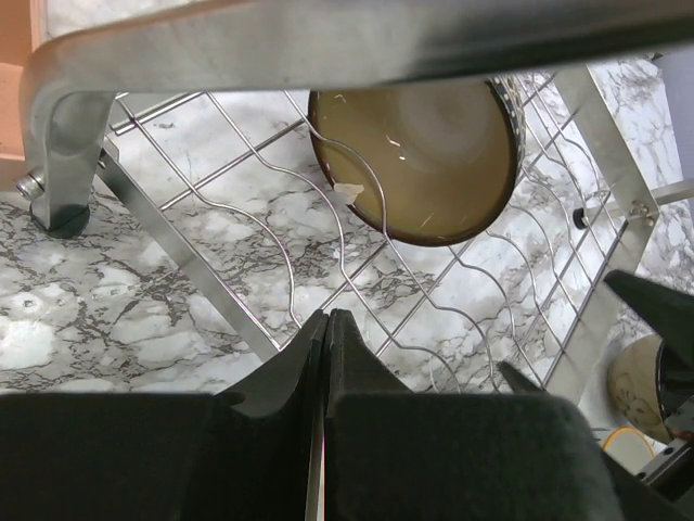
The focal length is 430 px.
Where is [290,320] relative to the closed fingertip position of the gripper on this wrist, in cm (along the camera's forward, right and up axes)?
(10.7, -2.9, -1.4)

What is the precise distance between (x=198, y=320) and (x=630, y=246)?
0.37 metres

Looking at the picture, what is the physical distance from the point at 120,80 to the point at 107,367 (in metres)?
0.17

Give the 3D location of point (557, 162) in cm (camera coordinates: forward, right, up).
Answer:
(44.8, 21.9, 11.0)

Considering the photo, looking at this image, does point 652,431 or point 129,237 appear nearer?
point 129,237

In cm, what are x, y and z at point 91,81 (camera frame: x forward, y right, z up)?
(7.3, -4.5, 3.2)

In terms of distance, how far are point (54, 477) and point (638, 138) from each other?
0.72 m

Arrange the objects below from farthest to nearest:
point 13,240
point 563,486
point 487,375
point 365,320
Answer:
1. point 487,375
2. point 365,320
3. point 13,240
4. point 563,486

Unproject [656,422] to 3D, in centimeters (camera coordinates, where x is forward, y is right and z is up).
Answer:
(37.7, 27.4, -14.0)

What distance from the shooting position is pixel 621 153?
0.38m

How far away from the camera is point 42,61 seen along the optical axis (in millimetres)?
80

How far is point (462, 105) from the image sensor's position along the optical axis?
201 mm

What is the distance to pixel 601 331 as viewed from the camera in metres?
0.32

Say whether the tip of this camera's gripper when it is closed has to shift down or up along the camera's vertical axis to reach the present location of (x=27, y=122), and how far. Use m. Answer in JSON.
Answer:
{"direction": "up", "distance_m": 0.055}

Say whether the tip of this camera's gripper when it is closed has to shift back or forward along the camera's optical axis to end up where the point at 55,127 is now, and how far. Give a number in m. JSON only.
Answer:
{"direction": "back", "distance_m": 0.041}

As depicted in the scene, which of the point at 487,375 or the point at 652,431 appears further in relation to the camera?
the point at 652,431

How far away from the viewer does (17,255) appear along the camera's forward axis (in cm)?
18.9

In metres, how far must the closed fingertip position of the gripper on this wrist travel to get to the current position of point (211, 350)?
0.11

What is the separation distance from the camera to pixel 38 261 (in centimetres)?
19.3

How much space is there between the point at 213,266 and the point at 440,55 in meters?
0.22

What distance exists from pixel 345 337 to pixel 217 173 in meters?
0.17

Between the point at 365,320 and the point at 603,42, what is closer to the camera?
the point at 603,42

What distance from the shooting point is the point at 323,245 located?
10.92 inches

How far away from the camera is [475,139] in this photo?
0.660ft

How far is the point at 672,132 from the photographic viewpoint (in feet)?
2.16

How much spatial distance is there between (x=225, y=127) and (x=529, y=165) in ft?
0.99

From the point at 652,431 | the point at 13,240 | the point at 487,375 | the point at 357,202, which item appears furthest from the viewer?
the point at 652,431
